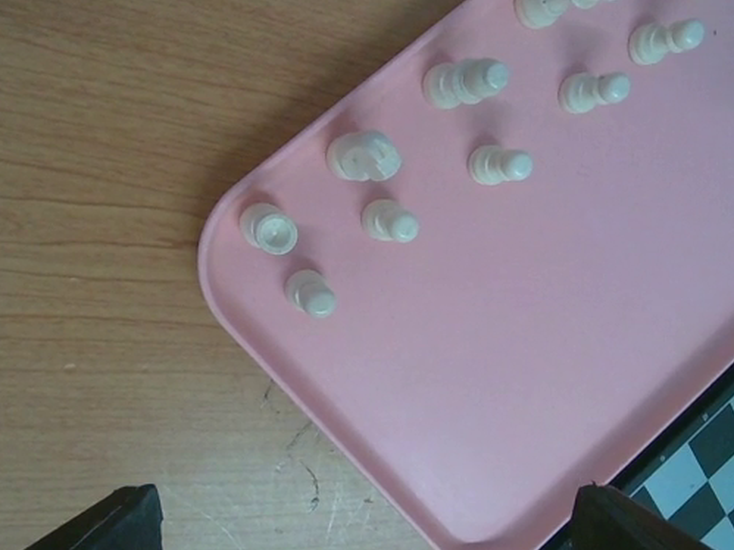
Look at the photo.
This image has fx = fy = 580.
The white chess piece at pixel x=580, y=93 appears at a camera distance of 9 inches.
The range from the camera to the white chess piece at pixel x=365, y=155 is 7 inches.
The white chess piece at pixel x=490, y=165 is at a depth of 9 inches.
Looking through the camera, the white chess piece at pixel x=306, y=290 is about 8 inches away.
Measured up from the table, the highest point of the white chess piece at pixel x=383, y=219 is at 1 inch.
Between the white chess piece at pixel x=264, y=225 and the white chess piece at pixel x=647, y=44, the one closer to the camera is the white chess piece at pixel x=264, y=225.
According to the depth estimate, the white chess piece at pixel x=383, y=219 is 8 inches from the camera.
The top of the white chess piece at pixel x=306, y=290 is 1 inch above the table.
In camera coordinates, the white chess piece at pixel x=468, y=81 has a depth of 8 inches.
